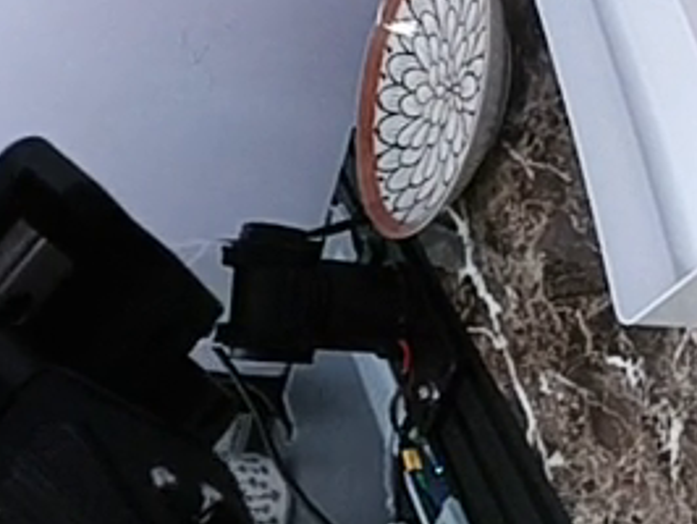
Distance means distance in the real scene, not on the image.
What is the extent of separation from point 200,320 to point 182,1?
0.592 metres

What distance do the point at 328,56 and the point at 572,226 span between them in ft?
1.200

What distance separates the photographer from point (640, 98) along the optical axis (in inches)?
15.68

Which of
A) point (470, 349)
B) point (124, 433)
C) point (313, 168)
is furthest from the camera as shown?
point (313, 168)

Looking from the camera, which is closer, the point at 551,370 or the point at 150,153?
the point at 551,370

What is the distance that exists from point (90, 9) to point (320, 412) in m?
0.396

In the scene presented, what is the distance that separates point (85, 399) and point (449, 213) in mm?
491

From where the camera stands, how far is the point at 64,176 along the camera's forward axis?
0.114 metres

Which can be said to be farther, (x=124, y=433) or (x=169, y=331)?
(x=169, y=331)

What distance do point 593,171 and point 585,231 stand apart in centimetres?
6.5

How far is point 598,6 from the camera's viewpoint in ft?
1.435

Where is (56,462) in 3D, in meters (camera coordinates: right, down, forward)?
(-0.034, 0.023, 0.099)

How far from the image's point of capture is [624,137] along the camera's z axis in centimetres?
39.8

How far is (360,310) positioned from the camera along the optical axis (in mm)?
594

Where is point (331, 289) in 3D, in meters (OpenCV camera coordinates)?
(-0.011, 0.018, 0.590)

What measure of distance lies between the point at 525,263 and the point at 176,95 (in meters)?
0.376

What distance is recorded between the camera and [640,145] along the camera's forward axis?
39.6 centimetres

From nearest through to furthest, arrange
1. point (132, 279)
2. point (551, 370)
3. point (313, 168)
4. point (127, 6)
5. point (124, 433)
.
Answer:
point (124, 433) → point (132, 279) → point (551, 370) → point (127, 6) → point (313, 168)

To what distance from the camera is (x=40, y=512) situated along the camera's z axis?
0.098 metres

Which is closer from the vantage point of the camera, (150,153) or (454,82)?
(454,82)

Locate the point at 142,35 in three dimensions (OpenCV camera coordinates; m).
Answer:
(-0.166, -0.184, 0.700)

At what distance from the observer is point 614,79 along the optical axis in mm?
415

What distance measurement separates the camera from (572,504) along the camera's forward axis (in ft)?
1.374
